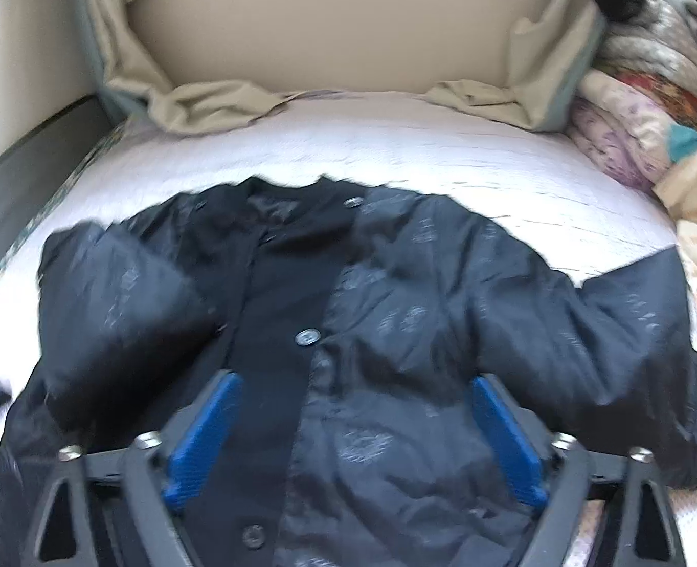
(1) How far is point (x=464, y=140) from where the picture was taken?
Solution: around 0.49 m
(2) How far is point (x=355, y=524) from where the picture was taken?
Solution: around 0.14 m
(3) How far is point (x=488, y=240) from where the picture was taken?
Solution: around 0.27 m
(4) How far is point (x=137, y=103) from where the picture was taken?
Solution: around 0.62 m
(5) How far is point (x=550, y=224) from where the picture was taken?
Solution: around 0.32 m
